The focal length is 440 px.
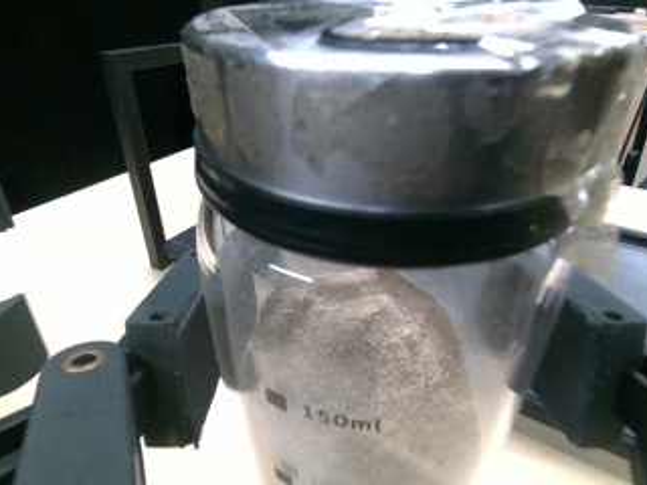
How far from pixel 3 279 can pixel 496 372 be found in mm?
359

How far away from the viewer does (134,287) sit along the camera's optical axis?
31.5cm

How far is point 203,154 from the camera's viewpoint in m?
0.06

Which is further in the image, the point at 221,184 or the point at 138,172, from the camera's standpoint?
the point at 138,172

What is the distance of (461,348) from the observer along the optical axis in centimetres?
6.1

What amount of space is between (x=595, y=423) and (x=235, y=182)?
71mm

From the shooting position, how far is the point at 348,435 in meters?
0.07

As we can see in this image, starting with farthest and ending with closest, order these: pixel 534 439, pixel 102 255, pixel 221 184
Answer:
pixel 102 255
pixel 534 439
pixel 221 184

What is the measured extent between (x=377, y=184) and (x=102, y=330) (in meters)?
0.28

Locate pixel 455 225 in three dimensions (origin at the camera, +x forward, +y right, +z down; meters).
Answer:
(0.051, 0.015, -0.002)

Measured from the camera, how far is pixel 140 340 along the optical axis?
0.235ft

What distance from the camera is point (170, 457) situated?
0.689 ft

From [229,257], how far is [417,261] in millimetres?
27

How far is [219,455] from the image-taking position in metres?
0.21

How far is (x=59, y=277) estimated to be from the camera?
32.1 cm

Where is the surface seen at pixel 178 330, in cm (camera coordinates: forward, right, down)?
(7.1, -2.3, 1.4)

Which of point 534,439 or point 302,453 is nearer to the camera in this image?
point 302,453

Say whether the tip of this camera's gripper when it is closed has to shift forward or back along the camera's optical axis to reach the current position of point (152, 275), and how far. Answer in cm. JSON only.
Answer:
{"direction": "forward", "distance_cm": 21.3}

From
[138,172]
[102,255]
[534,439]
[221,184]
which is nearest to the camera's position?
[221,184]

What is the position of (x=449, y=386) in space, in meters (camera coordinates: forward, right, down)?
(0.063, 0.018, 0.021)

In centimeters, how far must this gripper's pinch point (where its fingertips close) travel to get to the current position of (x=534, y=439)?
16.3

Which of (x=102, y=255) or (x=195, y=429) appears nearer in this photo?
(x=195, y=429)

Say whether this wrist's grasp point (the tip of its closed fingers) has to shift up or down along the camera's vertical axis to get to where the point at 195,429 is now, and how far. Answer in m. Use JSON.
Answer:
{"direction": "down", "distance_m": 0.024}

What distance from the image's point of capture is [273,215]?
2.11 inches

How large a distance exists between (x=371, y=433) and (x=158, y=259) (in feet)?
0.92

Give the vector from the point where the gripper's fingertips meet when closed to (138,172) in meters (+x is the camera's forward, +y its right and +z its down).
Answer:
(0.168, -0.127, -0.053)

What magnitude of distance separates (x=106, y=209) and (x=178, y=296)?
38.7cm
